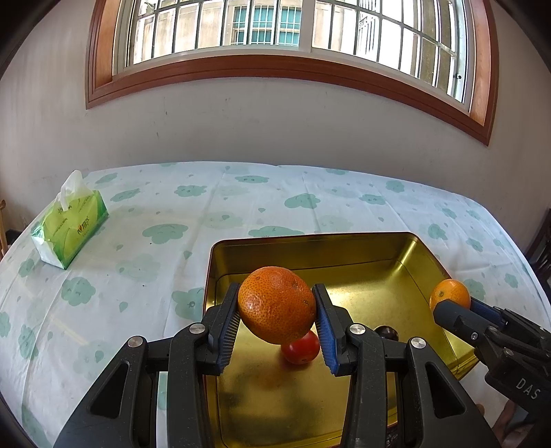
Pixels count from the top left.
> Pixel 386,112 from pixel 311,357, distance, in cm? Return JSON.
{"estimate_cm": 64.1}
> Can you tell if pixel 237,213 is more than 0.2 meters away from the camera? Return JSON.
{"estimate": true}
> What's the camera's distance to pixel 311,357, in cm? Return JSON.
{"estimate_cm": 14.2}
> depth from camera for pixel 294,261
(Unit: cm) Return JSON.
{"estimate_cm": 22.2}
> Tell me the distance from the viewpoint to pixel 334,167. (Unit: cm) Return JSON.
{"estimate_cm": 60.2}
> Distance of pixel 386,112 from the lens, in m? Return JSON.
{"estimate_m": 0.488}
